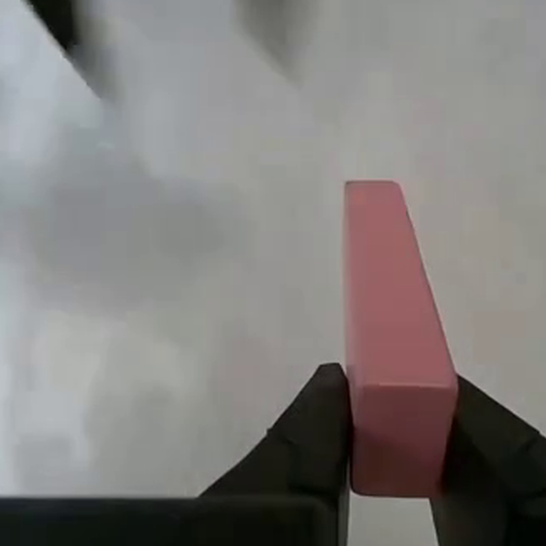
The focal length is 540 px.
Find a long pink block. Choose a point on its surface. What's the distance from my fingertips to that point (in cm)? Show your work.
Where the fingertips would meet: pixel (367, 390), depth ~ 11.0 cm
Long pink block: pixel (395, 367), depth ~ 7.8 cm
Ahead = object depth - fingertip depth = 7.8 - 11.0 = -3.2 cm
Right of the fingertips ~ 0.1 cm
Down from the fingertips ~ -0.9 cm
Total distance = sqrt(ahead**2 + right**2 + down**2) = sqrt((-3.2)**2 + 0.1**2 + (-0.9)**2) = 3.3 cm
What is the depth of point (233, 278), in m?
0.23
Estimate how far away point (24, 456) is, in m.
0.19
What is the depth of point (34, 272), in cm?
20.7
